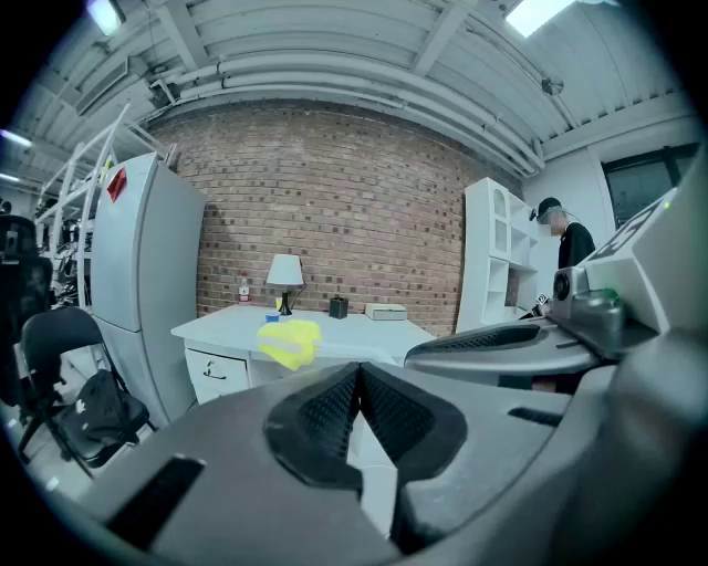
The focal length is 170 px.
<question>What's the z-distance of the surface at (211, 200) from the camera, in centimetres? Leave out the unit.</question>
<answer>93.8</answer>
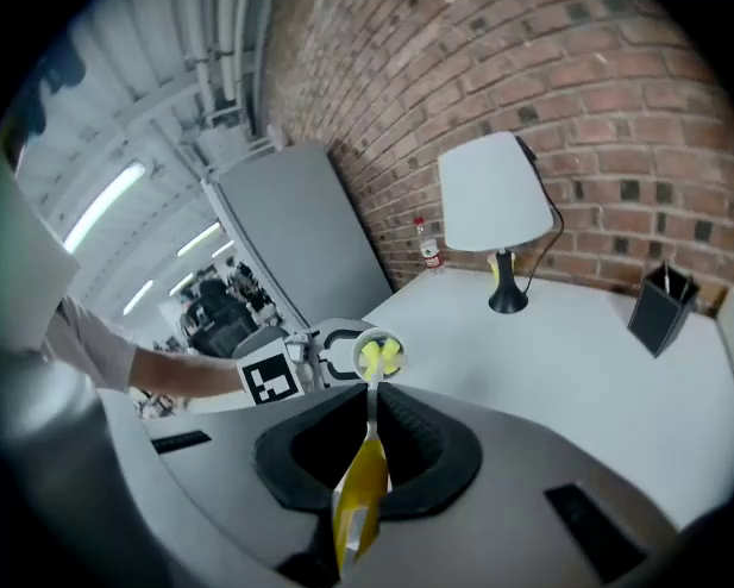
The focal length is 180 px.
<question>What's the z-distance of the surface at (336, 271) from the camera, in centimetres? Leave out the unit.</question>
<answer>85.7</answer>
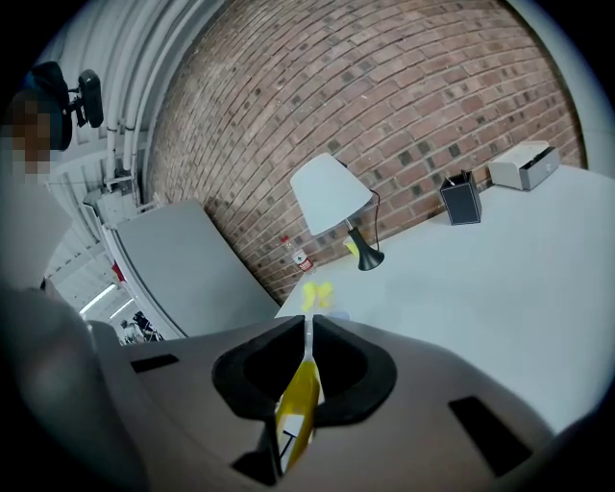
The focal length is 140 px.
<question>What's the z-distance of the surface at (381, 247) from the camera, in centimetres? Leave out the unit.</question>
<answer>50.7</answer>
